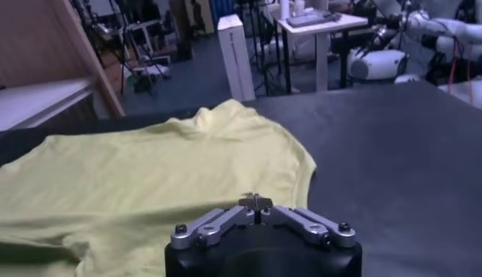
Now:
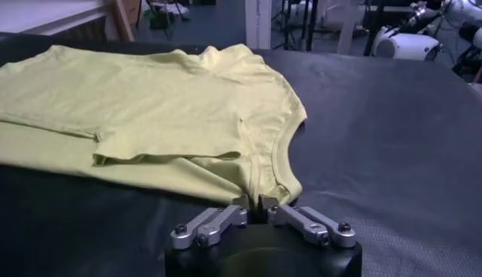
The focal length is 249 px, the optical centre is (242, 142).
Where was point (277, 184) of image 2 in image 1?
hidden
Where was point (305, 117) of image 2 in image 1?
[314, 166]
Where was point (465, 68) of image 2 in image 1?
[436, 72]
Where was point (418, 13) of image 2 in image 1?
[380, 34]
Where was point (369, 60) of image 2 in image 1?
[356, 92]
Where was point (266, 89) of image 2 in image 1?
[267, 143]
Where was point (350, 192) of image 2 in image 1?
[387, 243]
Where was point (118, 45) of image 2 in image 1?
[111, 123]
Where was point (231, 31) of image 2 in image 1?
[212, 81]
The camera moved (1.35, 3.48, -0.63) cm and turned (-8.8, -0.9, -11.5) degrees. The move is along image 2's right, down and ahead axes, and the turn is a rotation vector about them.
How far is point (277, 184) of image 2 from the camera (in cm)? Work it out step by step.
Same point in image 1: hidden, so can't triangulate
Depth by eye ≈ 26.0 cm
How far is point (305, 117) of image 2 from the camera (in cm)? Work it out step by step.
Same point in image 1: (314, 166)
Lens distortion: small
Corrected for the turn = (314, 166) rotated by (8.8, 0.9, 11.5) degrees = (315, 142)
Disparity in y = 142 − 117 = 25 px
Pixels from centre = 142 − 142 = 0 px
Depth = (focal length × move down − pixels from centre × move ahead) ÷ disparity = (249 × 3.48 − 0 × (-0.63)) ÷ 25 = (866.52 − 0) ÷ 25 = 866.52 ÷ 25 = 34.7 cm
